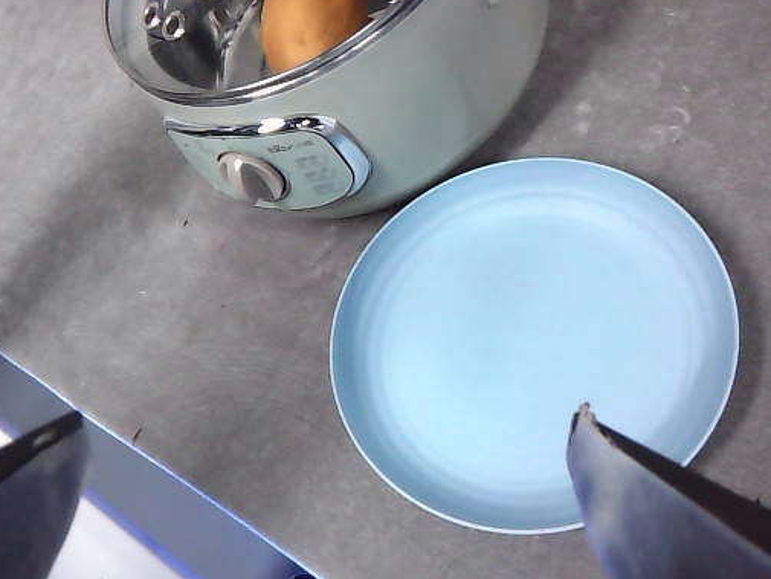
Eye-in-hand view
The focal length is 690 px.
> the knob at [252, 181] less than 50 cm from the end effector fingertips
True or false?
true
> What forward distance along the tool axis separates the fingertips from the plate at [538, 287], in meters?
0.235 m
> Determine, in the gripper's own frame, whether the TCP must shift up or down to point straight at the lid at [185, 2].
up
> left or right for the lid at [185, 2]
left
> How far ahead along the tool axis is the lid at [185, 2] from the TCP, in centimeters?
38.8 cm
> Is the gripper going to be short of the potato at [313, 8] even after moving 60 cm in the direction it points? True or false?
false
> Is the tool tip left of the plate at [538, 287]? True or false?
true
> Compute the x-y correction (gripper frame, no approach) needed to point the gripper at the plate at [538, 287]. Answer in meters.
right: 0.113 m; down: 0.058 m
